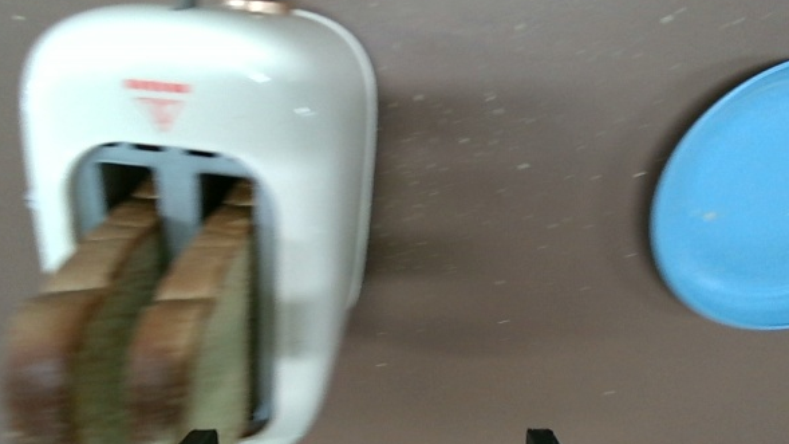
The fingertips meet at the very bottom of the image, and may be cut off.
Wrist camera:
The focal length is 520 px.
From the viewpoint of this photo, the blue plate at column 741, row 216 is 37.1 centimetres away.
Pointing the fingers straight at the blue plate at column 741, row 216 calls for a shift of 25.1 centimetres right and 6.3 centimetres up.
